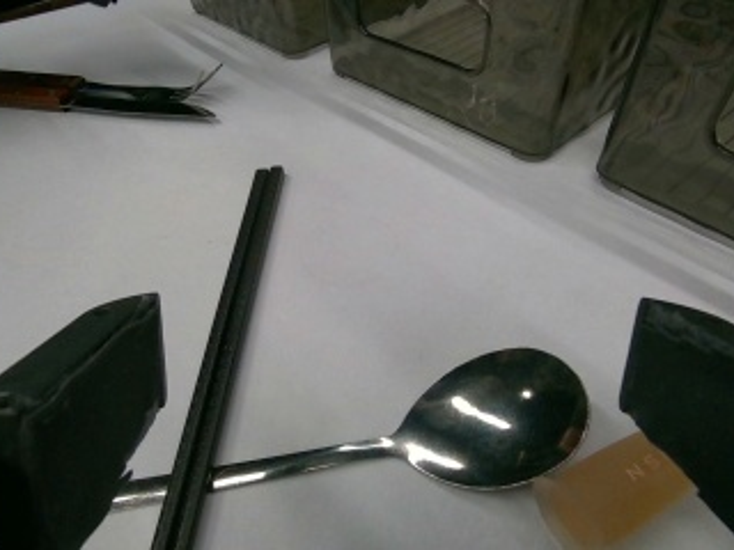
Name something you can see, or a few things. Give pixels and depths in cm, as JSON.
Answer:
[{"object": "steel spoon", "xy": [492, 418], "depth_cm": 13.1}]

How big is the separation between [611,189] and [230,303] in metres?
0.16

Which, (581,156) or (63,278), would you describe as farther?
(581,156)

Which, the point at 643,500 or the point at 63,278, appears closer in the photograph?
the point at 643,500

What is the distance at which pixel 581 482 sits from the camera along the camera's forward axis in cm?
12.0

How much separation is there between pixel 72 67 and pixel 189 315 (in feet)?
0.89

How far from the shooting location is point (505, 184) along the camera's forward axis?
21.9 cm

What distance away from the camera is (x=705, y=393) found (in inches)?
2.92

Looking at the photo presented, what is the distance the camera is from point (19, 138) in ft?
0.93

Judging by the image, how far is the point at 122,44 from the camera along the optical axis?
1.206ft

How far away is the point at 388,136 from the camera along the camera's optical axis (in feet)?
0.82

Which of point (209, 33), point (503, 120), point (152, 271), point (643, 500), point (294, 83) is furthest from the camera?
point (209, 33)

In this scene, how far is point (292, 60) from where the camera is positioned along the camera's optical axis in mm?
322

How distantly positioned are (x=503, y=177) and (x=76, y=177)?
21.3 centimetres

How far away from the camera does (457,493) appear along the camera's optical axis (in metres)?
0.13

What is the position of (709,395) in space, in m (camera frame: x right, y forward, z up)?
(0.049, 0.074, -0.017)

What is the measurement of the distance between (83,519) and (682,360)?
0.09 m

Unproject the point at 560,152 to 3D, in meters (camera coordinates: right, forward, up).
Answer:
(0.088, 0.231, 0.056)
